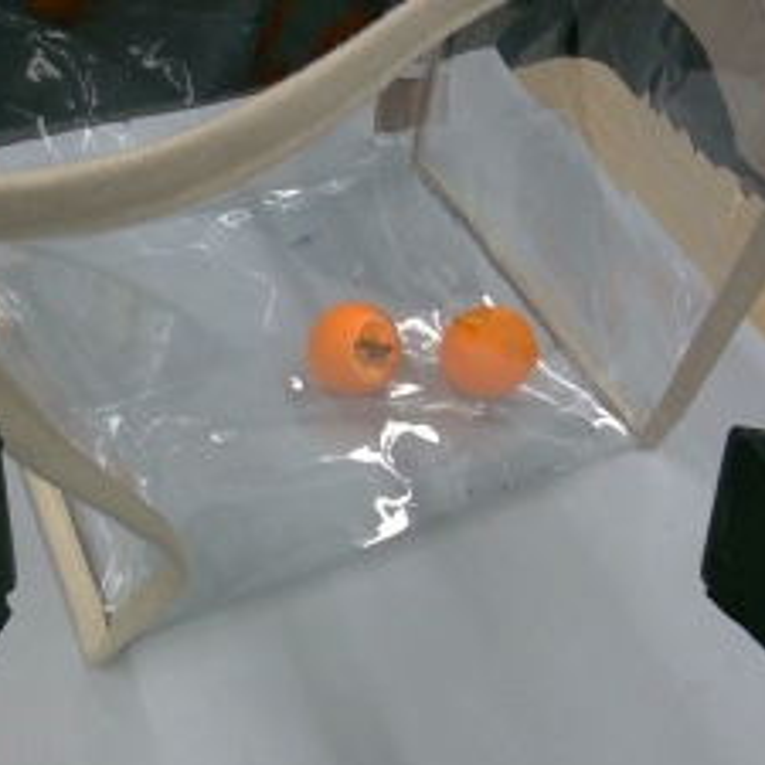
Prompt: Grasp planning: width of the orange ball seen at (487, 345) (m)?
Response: 0.04 meters

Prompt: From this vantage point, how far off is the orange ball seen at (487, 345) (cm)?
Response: 30 centimeters

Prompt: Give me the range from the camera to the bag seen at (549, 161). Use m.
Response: 0.42 meters

